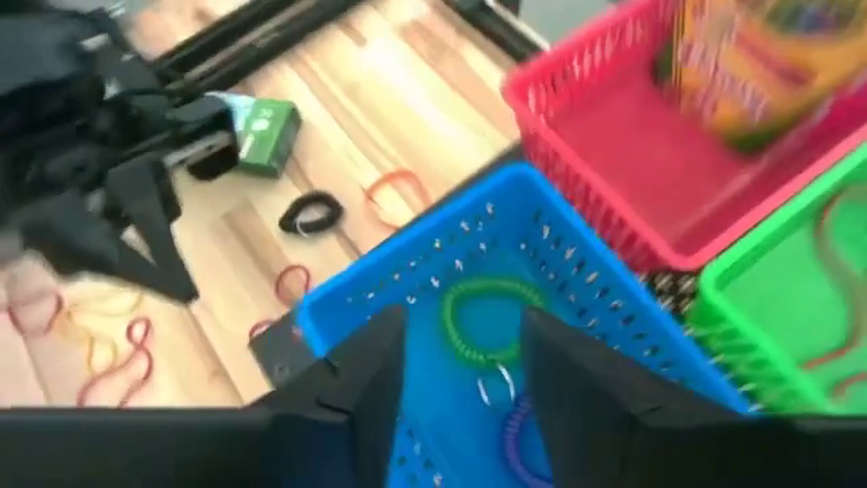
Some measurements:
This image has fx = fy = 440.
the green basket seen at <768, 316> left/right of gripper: right
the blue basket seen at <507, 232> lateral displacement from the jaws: right: 2.6 cm
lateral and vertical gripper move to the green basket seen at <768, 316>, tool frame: right: 14.8 cm; down: 4.6 cm
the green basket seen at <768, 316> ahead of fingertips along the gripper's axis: 8.3 cm
